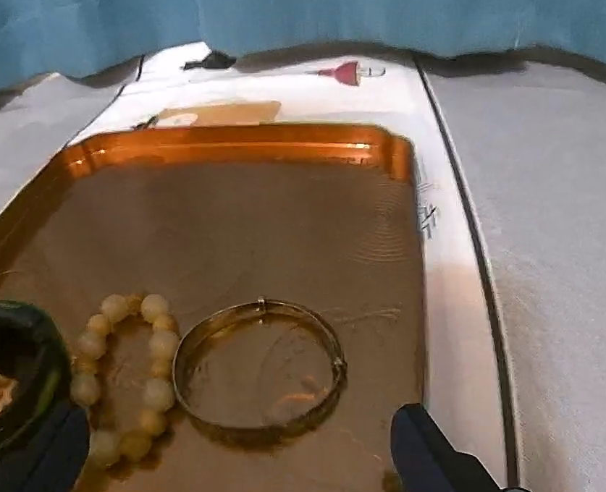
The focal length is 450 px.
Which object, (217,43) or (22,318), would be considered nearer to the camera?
(22,318)

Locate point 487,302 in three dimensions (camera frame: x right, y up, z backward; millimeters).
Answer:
(80, -22, -180)

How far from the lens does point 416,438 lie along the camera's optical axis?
93 millimetres

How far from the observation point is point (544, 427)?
13.3 centimetres

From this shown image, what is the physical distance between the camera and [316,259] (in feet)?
0.699

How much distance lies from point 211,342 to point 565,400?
14.2 cm

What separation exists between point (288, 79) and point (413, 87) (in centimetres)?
11.9

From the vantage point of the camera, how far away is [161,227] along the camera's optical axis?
0.805 ft

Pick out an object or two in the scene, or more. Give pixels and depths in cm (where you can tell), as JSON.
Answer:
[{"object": "thin gold bangle", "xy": [260, 367]}, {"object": "shiny copper tray", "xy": [237, 149], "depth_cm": 29.9}]

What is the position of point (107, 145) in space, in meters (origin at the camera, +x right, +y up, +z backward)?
(-0.148, 0.081, -0.316)

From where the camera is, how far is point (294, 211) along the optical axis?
244 mm

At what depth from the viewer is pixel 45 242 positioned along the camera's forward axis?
247mm

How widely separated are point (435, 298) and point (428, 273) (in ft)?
0.051

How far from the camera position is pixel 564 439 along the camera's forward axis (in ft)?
0.419

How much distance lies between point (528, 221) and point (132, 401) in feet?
0.693

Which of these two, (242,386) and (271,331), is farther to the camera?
(271,331)

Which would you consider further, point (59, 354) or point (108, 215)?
point (108, 215)

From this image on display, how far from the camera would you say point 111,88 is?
1.573ft
